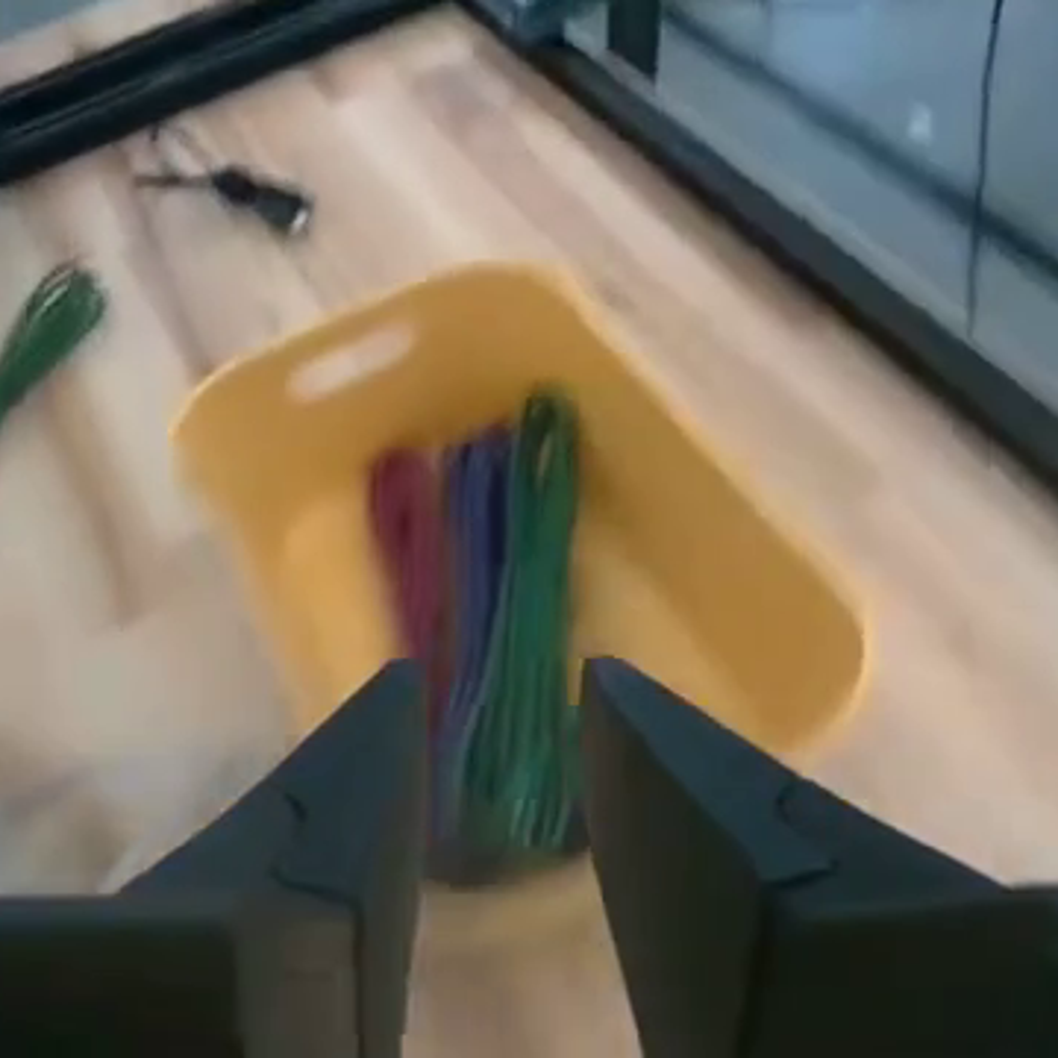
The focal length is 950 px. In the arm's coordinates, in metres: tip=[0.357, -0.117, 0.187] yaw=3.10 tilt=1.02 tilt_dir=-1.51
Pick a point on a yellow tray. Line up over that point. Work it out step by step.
Yellow tray: at (721, 589)
Where the gripper would land: (570, 1022)
Offset right in the image ≈ 0.058 m
Offset up in the image ≈ 0.113 m
Image right, in the arm's axes = (cos(yaw), sin(yaw)) = (cos(3.10), sin(3.10)) = (-0.999, 0.042)
Image up, in the arm's axes = (-sin(yaw), cos(yaw)) = (-0.042, -0.999)
Move = offset right · image right + offset up · image up = 0.058 · (-0.999, 0.042) + 0.113 · (-0.042, -0.999) = (-0.063, -0.110) m
New position = tip + move = (0.357, -0.117) + (-0.063, -0.110) = (0.294, -0.227) m
Distance to move = √((-0.063)² + (-0.110)²) = 0.127 m
Lined up to begin with (within 0.02 m)? 0.127 ≥ 0.02, so no
